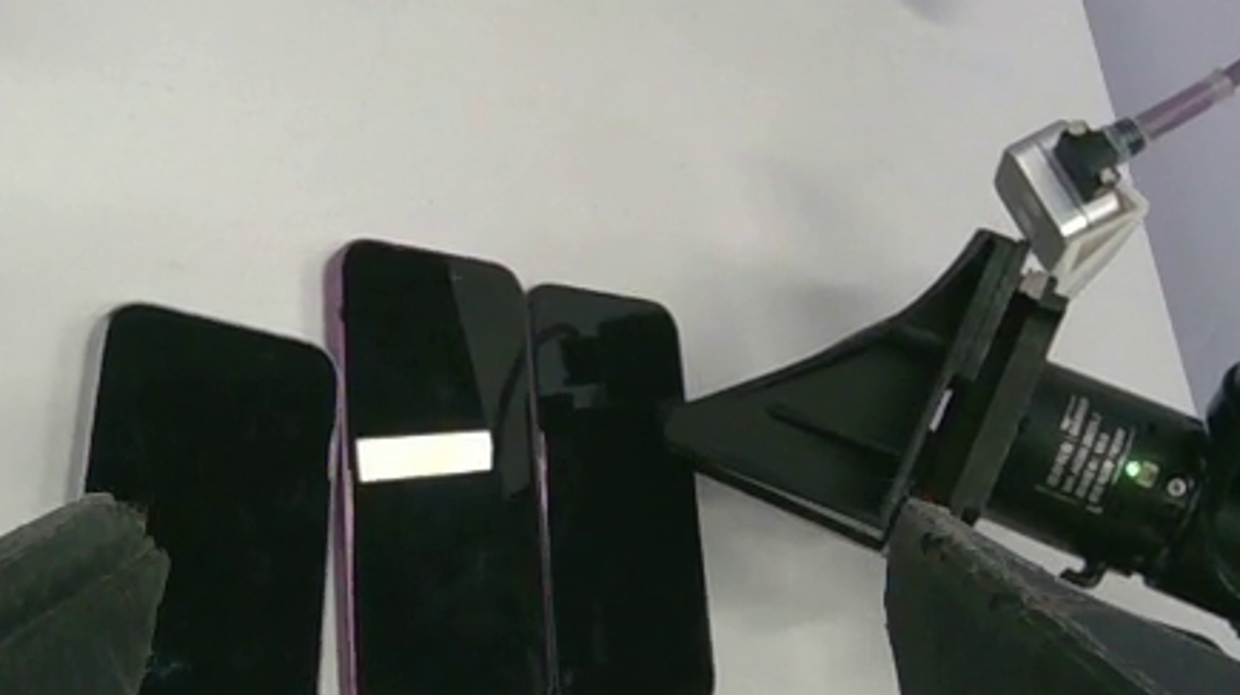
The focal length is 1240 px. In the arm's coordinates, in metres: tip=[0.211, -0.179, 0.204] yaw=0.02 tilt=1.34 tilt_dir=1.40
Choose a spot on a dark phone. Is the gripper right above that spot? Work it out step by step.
Dark phone: at (622, 536)
Spot straight below the gripper: (20, 685)
Offset right in the picture ≈ 0.184 m
Offset up in the picture ≈ 0.067 m
Picture right, in the arm's axes = (cos(yaw), sin(yaw)) = (cos(0.02), sin(0.02)) = (1.000, 0.020)
Picture up, in the arm's axes = (-sin(yaw), cos(yaw)) = (-0.020, 1.000)
Move = offset right × picture right + offset up × picture up = 0.184 × (1.000, 0.020) + 0.067 × (-0.020, 1.000) = (0.183, 0.071) m
New position = tip + move = (0.211, -0.179) + (0.183, 0.071) = (0.394, -0.108) m
Length of the move = √(0.183² + 0.071²) = 0.196 m
Lined up (within 0.02 m)? 0.196 ≥ 0.02, so no
